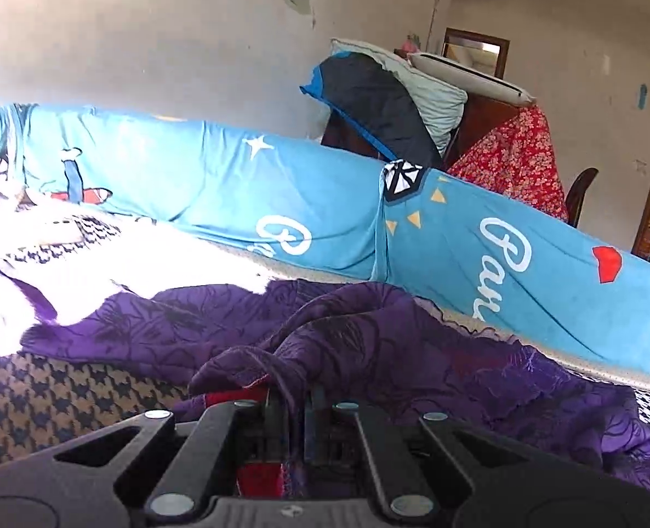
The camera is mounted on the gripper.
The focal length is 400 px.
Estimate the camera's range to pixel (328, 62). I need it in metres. approximately 1.26 meters
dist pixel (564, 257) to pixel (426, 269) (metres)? approximately 0.20 meters
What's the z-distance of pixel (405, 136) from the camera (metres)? approximately 1.31 meters
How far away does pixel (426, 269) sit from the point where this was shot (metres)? approximately 0.51 meters
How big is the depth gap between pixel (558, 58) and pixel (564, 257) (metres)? approximately 2.58 meters
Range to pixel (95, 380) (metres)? approximately 0.26 meters
